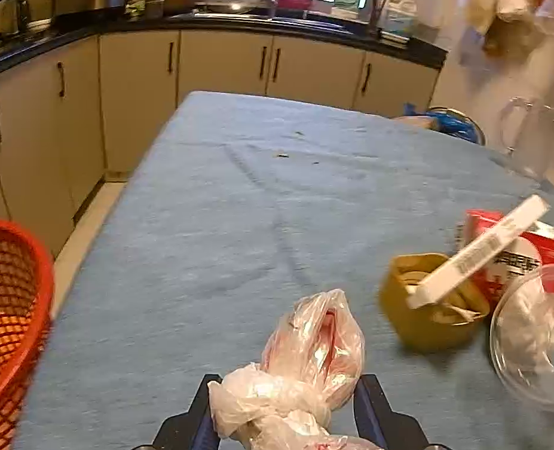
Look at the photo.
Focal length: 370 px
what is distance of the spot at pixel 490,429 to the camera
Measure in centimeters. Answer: approximately 16.4 cm
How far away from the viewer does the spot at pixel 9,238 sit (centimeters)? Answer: approximately 24.4 cm
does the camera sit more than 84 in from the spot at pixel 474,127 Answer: no
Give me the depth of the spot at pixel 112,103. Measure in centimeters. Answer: approximately 145.0 cm
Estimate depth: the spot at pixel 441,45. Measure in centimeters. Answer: approximately 136.4 cm
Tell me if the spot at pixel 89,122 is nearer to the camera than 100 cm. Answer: no
